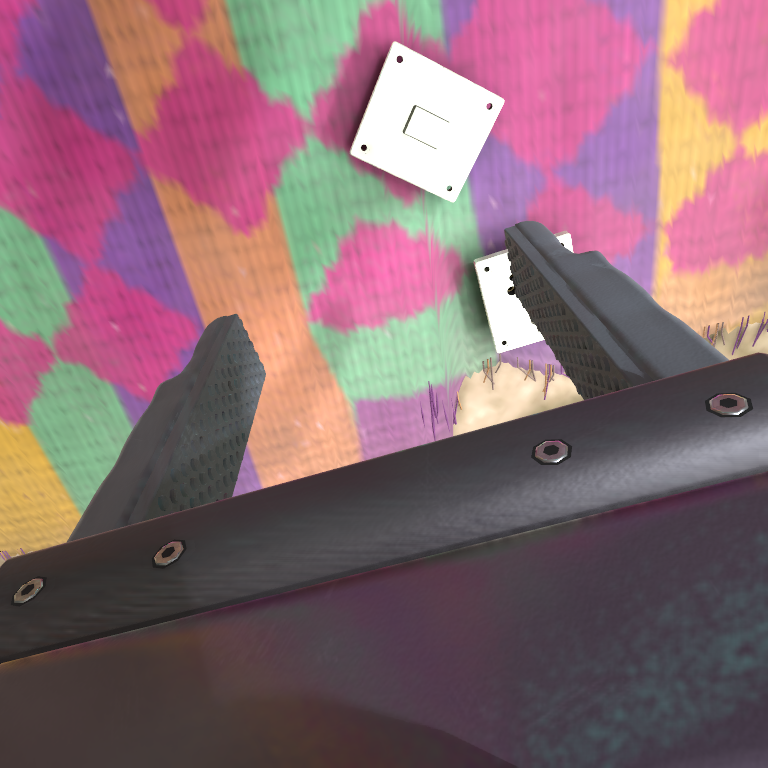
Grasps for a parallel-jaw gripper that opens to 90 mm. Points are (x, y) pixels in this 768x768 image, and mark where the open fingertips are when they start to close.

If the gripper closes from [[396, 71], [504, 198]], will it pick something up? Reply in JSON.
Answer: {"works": false, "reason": "finger_hits_object"}

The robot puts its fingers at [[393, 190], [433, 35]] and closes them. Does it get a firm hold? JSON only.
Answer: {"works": true}

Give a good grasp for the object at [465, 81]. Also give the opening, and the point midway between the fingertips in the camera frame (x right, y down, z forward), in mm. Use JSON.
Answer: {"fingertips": [[348, 86], [490, 157]], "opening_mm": 85, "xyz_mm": [20, -140, 307]}

